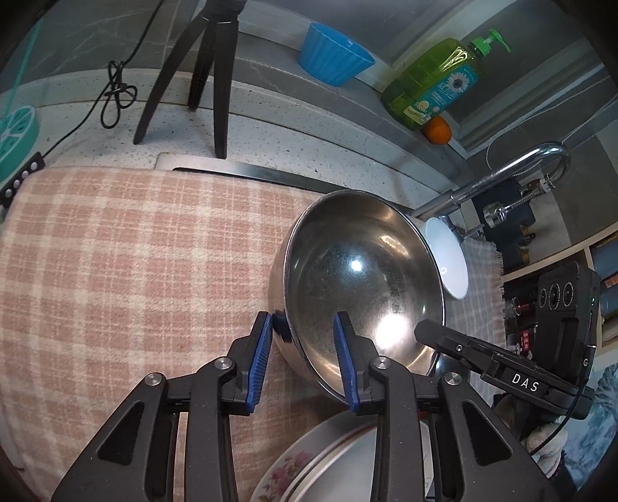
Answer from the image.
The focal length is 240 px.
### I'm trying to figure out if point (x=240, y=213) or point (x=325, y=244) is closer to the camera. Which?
point (x=325, y=244)

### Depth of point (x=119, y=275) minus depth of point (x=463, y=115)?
-34.9 centimetres

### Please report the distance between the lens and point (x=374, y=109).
32.1 centimetres

